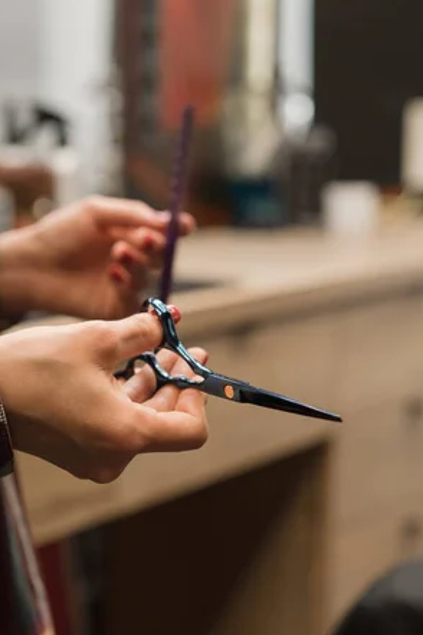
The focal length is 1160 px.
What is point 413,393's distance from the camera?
1954mm

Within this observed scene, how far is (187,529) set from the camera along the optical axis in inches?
69.9

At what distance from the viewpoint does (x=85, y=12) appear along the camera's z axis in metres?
3.05

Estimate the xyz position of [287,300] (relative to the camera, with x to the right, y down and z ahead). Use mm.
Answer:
(102, -23, 1566)

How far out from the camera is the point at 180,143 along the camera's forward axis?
888mm

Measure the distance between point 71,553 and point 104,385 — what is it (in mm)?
1460

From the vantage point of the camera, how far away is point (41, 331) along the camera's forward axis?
60 centimetres

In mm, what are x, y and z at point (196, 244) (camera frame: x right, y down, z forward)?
(-27, -132, 2096)

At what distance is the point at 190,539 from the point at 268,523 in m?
0.12

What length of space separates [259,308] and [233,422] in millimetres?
152

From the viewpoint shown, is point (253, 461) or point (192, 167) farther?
point (192, 167)

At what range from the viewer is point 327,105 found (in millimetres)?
2653

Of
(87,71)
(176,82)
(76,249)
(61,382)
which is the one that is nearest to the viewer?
(61,382)

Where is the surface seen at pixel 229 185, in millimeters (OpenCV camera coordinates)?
(37, -269, 2360)

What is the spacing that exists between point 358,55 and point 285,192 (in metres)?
0.50

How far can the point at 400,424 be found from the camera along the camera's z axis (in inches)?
75.9

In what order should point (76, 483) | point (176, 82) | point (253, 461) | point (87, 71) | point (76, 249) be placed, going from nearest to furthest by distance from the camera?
point (76, 249) < point (76, 483) < point (253, 461) < point (176, 82) < point (87, 71)

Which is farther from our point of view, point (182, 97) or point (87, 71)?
point (87, 71)

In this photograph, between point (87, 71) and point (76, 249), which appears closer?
point (76, 249)

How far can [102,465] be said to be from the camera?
589 mm

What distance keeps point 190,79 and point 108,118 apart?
0.24 meters

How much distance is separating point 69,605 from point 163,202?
70 cm

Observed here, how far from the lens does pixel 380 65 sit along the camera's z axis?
106 inches
